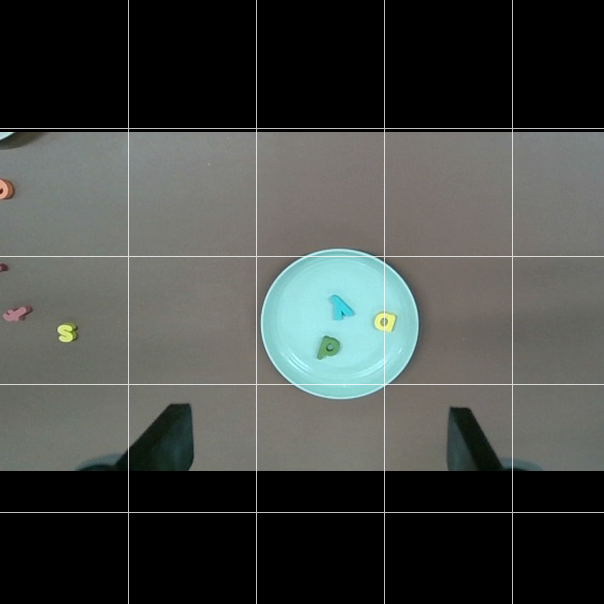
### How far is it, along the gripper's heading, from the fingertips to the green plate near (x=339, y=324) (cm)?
39.8

